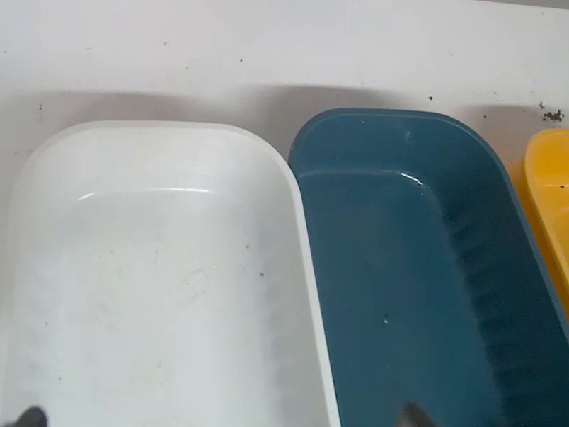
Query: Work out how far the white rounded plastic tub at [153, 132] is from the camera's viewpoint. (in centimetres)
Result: 28 cm.
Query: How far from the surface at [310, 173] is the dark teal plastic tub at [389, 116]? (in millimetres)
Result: Just about 70 mm.
